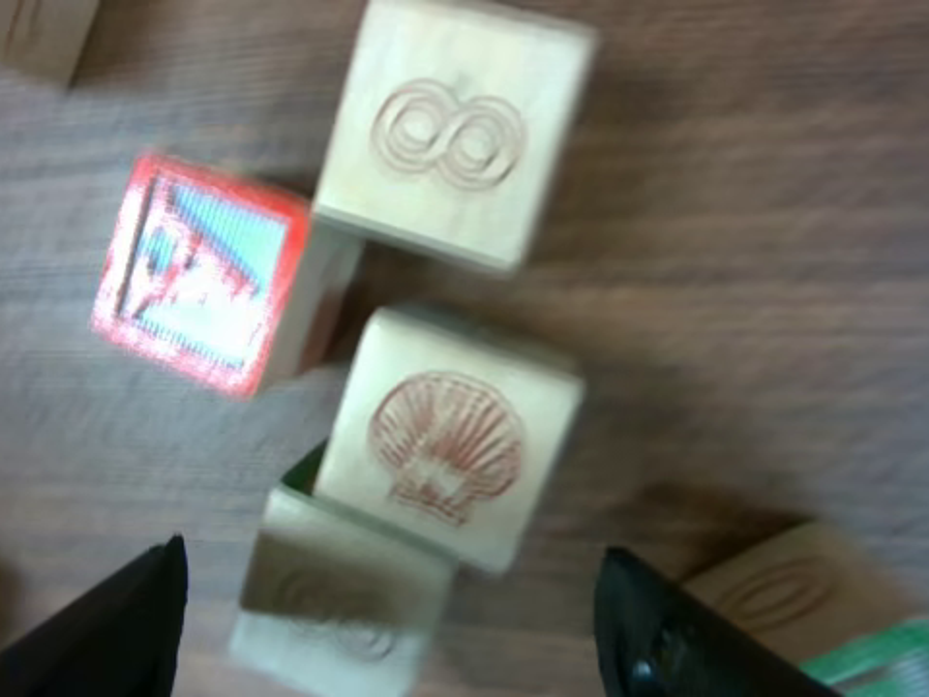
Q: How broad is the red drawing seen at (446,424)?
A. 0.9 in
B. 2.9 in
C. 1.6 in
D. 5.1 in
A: A
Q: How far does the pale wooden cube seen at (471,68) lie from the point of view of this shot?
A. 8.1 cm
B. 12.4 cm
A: A
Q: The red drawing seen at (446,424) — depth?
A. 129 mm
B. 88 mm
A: B
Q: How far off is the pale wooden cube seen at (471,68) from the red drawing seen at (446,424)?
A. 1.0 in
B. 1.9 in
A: B
